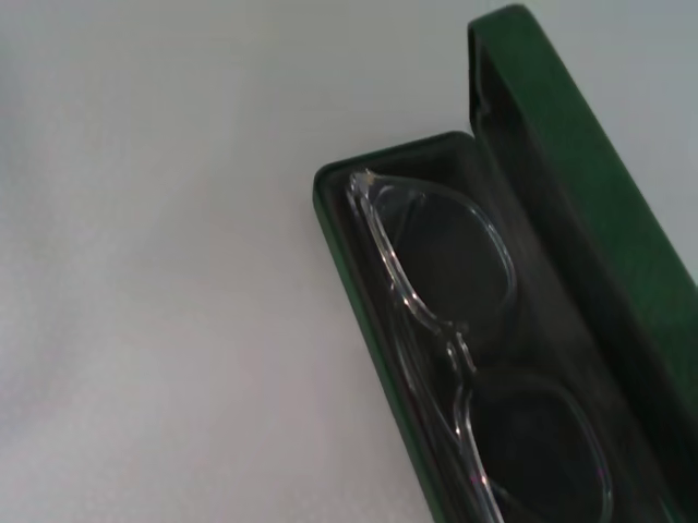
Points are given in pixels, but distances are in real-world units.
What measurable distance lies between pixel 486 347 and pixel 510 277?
2.6 cm

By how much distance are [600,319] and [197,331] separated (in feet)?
0.403

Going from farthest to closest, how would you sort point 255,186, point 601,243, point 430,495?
1. point 255,186
2. point 430,495
3. point 601,243

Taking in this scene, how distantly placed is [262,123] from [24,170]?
8.4 cm

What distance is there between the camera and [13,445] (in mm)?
193

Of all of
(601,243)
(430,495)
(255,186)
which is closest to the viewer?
(601,243)

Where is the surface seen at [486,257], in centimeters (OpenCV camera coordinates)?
(4.4, -0.2, 22.2)

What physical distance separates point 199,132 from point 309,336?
0.089m

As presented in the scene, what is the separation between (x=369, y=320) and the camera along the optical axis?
0.693 feet

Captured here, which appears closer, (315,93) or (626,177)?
(626,177)

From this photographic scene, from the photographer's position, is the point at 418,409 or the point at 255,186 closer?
the point at 418,409

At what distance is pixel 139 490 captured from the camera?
192 mm

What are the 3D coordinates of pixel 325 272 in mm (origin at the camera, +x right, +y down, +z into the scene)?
(-11, 4, 227)

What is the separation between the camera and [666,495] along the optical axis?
191 millimetres

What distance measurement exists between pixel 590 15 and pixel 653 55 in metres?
0.032

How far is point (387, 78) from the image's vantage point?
26.7cm

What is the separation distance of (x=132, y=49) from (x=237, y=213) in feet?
0.271

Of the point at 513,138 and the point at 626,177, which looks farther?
the point at 513,138

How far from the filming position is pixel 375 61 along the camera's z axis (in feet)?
0.885

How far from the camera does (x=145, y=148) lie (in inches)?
9.43

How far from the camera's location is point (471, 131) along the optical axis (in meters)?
0.260

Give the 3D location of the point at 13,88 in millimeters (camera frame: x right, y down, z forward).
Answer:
(-125, -64, 244)

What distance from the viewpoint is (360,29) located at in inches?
10.86
